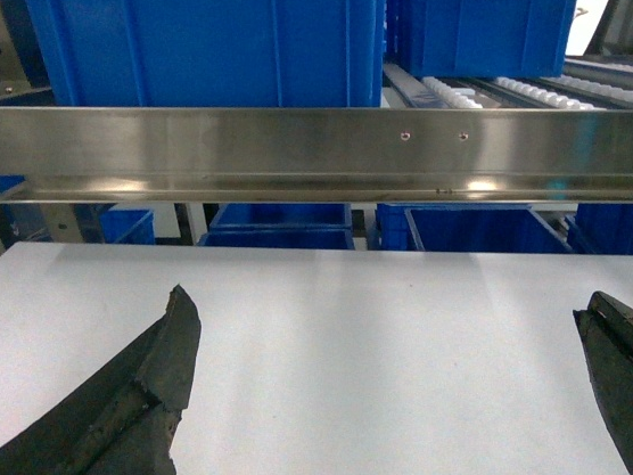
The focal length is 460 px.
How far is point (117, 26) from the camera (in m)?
0.427
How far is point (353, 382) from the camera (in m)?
0.400
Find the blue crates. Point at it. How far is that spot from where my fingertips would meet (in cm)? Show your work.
Where the fingertips would meet: at (392, 316), depth ≈ 10.0 cm
Blue crates: at (205, 25), depth ≈ 42.6 cm
Forward = object depth - fingertip depth = 42.6 - 10.0 = 32.6 cm
Right of the fingertips ≈ -14.5 cm
Down from the fingertips ≈ -19.6 cm
Straight-line distance = sqrt(forward^2 + right^2 + down^2) = sqrt(32.6^2 + (-14.5)^2 + (-19.6)^2) = 40.7 cm
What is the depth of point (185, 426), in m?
0.361
